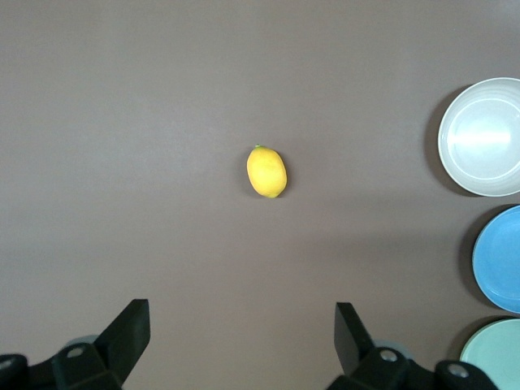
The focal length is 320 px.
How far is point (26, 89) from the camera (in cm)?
56.9
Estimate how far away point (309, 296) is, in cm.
58.8
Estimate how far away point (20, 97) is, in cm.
57.1
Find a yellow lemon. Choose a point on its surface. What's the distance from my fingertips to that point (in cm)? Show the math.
Where the fingertips would meet: pixel (242, 317), depth ≈ 16.4 cm
Yellow lemon: pixel (267, 172), depth ≈ 50.7 cm
Ahead = object depth − fingertip depth = 50.7 − 16.4 = 34.3 cm
Right of the fingertips ≈ 1.9 cm
Down from the fingertips ≈ -10.4 cm
Total distance = √(ahead² + right² + down²) = √(34.3² + 1.9² + (-10.4)²) = 35.9 cm
